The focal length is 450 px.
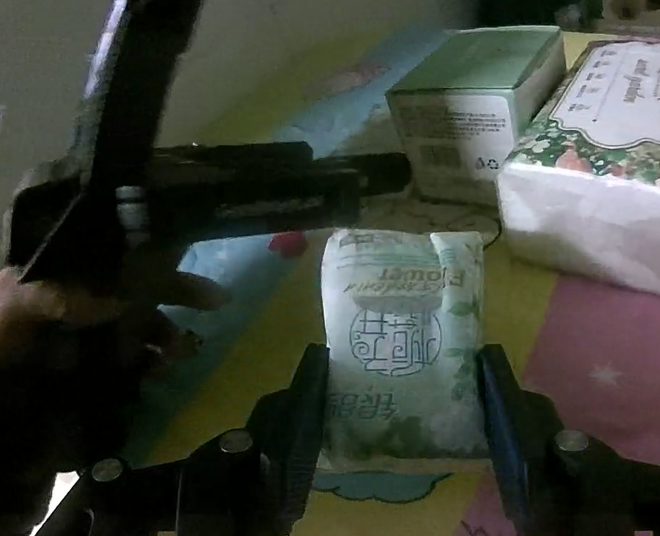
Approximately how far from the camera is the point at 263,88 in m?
0.497

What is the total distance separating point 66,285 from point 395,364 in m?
0.112

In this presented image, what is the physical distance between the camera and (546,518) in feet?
0.191

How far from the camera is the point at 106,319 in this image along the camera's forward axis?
0.540 ft

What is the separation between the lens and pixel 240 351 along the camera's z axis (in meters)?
0.210

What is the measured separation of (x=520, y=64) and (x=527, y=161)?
0.062 meters

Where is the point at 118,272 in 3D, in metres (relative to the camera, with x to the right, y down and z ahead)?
(-0.076, 0.003, 0.147)

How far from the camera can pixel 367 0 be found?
605mm

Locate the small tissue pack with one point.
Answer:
(405, 346)

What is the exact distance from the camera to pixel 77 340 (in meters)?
0.160

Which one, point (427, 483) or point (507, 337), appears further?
point (507, 337)

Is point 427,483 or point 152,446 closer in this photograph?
point 427,483

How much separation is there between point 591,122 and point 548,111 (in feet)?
0.072

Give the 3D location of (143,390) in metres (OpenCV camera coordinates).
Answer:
(-0.100, 0.065, 0.215)

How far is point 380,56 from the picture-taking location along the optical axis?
1.419ft

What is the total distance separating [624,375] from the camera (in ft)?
0.424

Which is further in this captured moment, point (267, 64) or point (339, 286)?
point (267, 64)

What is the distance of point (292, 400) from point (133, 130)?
0.323 feet
